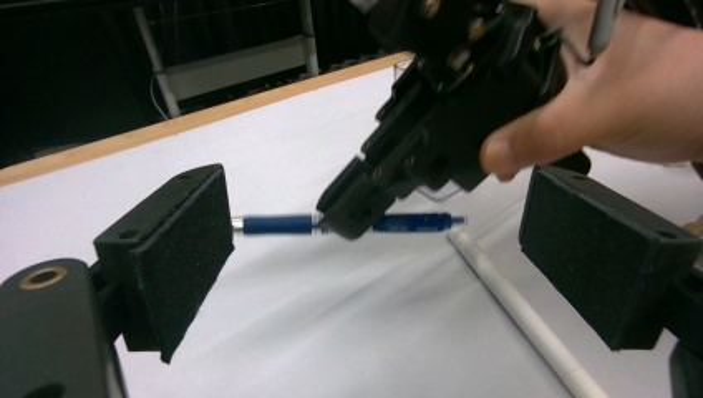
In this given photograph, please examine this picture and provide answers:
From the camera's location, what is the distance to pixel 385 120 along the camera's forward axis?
20.7 centimetres

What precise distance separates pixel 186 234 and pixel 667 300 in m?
0.096

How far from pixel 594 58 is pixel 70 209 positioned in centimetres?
40.4

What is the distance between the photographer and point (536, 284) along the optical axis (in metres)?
0.232

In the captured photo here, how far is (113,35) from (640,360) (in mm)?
1944

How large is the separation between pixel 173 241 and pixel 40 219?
0.343 metres

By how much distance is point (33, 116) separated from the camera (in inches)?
64.26

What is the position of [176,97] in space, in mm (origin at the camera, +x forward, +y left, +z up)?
(1695, 829, 484)

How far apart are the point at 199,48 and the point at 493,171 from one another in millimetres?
2221

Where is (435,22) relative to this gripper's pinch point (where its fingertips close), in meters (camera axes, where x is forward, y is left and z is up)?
(0.025, -0.022, 0.069)

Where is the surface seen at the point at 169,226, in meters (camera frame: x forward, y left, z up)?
(0.071, 0.036, -0.005)

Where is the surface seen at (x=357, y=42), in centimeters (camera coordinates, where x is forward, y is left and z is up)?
(279.6, -4.3, 122.2)

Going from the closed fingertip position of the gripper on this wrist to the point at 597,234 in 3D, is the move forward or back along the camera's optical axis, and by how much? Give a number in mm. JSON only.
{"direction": "back", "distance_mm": 36}

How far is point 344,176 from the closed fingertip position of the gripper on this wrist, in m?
0.095

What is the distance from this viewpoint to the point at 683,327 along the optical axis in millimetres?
64

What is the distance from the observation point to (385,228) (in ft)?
0.696

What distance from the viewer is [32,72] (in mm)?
1518

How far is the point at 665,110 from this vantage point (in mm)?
145

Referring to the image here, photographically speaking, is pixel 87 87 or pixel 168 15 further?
pixel 168 15

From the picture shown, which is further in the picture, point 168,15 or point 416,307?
point 168,15

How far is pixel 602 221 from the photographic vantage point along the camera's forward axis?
73 millimetres

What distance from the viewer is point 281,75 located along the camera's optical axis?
2.142 m

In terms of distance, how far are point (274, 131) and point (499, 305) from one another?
31.4 centimetres

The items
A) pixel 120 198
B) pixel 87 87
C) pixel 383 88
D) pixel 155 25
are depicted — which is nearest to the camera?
pixel 120 198

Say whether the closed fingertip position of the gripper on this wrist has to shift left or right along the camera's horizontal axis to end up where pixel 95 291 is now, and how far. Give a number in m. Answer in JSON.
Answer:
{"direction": "left", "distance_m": 0.052}

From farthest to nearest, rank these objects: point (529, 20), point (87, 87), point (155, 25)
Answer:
point (155, 25) → point (87, 87) → point (529, 20)
